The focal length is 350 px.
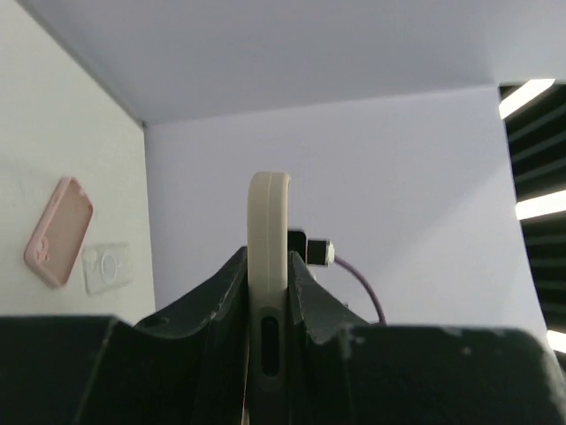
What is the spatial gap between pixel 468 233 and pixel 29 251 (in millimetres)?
910

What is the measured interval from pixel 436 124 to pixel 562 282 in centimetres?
200.2

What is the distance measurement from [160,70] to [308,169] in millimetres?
411

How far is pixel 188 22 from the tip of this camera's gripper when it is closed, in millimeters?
555

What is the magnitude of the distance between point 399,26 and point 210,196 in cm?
55.6

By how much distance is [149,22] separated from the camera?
0.56 meters

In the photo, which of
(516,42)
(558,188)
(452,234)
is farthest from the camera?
(558,188)

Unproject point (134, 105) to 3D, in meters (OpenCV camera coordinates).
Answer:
(-0.341, -0.257, 0.804)

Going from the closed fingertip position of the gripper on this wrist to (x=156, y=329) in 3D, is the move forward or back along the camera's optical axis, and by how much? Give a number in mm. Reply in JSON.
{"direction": "back", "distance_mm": 82}

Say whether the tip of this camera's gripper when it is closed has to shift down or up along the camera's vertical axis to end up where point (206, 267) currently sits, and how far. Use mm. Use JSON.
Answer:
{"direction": "down", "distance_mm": 109}

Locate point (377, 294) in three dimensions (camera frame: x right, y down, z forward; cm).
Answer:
(23.5, 19.1, 85.1)

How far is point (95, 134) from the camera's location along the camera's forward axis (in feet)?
2.00

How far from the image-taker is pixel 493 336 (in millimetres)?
34

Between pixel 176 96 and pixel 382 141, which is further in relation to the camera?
pixel 382 141

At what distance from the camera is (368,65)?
2.487 ft

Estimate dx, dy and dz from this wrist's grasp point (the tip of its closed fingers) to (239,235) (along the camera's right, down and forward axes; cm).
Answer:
(-9.9, 3.1, 71.8)

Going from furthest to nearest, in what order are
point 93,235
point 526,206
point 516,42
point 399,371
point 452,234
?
point 526,206
point 452,234
point 516,42
point 93,235
point 399,371

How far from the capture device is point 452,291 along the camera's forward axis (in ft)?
2.81

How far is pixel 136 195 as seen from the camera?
0.75m

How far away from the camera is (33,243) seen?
16.05 inches

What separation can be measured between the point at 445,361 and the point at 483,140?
105.7cm

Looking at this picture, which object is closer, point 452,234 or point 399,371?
point 399,371

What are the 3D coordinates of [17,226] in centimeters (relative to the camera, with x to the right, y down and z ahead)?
(-30.3, 1.1, 39.4)

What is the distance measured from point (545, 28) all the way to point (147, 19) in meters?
0.77

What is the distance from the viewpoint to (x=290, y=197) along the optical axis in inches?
34.87

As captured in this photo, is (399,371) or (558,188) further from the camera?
(558,188)

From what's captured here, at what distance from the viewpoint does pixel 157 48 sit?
62.3 centimetres
